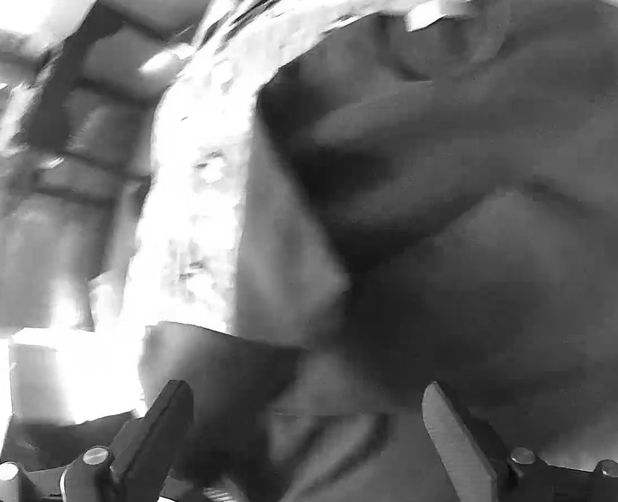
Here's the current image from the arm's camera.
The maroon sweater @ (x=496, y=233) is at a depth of 18.8 centimeters.
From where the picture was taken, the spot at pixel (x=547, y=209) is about 16.8 centimeters away.
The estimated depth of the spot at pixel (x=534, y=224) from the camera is 17.5 centimeters.
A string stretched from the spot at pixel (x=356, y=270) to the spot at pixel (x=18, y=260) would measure 241.6 centimeters.
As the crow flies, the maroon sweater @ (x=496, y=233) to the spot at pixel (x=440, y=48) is 13.7 centimeters.
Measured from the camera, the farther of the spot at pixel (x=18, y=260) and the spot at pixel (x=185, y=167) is the spot at pixel (x=18, y=260).
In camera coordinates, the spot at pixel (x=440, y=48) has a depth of 20.4 centimeters.
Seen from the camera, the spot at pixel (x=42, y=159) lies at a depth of 110.5 centimeters.
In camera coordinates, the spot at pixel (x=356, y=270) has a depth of 23.8 centimeters.
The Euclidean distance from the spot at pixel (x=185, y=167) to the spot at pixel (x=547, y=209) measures 40.5 centimeters.
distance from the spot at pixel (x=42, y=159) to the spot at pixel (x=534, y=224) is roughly 161.5 centimeters
